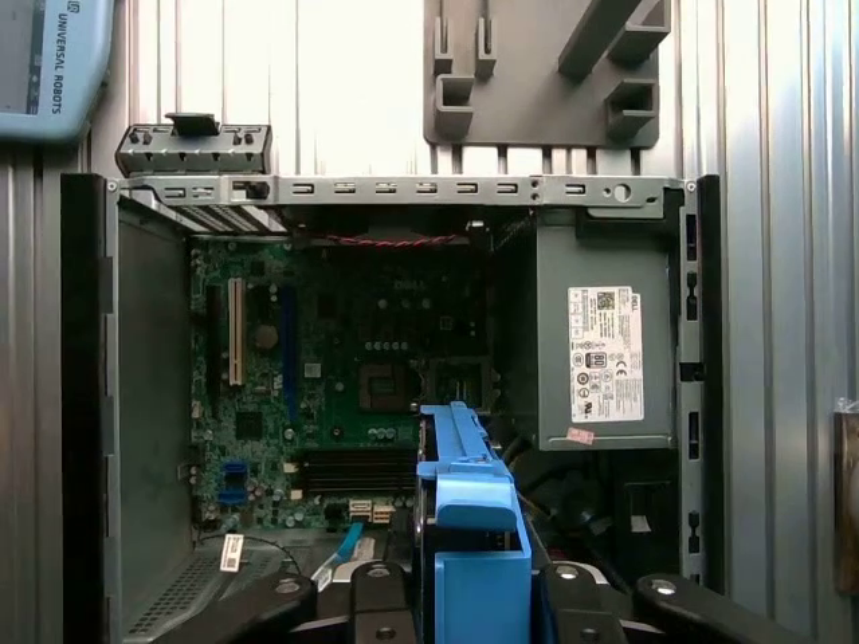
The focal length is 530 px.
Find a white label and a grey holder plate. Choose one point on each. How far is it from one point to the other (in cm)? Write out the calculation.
White label: at (607, 368), depth: about 30.6 cm
Grey holder plate: at (520, 73), depth: about 46.0 cm
Difference in the image plane: about 24.7 cm
Depth difference = 46.0 - 30.6 = 15.4 cm
Straight-line distance = sqrt(difference in the image plane^2 + depth difference^2) = sqrt(24.7^2 + 15.4^2) = 29.1 cm
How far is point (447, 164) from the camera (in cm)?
46.4
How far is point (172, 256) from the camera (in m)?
0.410
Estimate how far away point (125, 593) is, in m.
0.307
